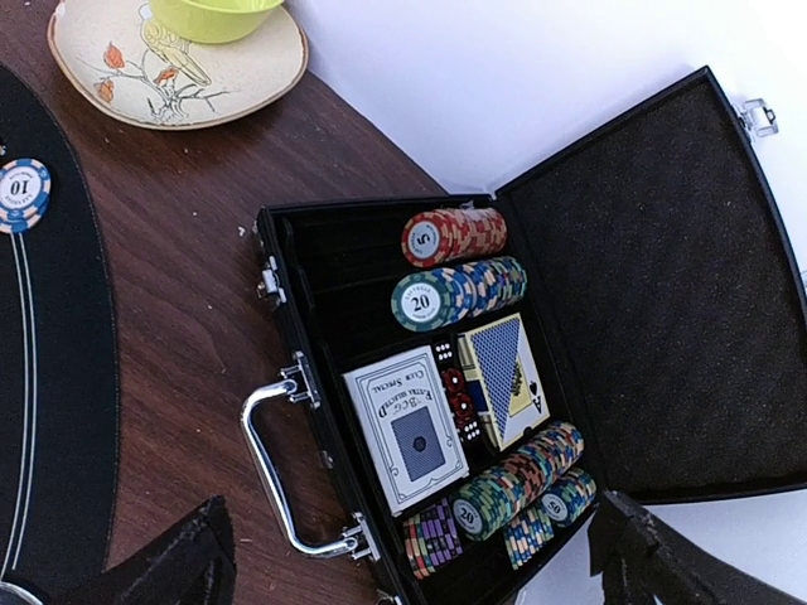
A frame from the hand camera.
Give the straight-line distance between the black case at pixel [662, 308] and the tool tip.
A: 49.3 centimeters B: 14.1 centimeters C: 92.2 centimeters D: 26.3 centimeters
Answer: D
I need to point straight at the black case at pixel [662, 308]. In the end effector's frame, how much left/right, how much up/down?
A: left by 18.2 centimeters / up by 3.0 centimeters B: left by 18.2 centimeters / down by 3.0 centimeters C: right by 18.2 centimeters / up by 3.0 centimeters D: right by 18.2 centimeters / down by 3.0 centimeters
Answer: D
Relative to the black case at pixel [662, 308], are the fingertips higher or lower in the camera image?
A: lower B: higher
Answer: A
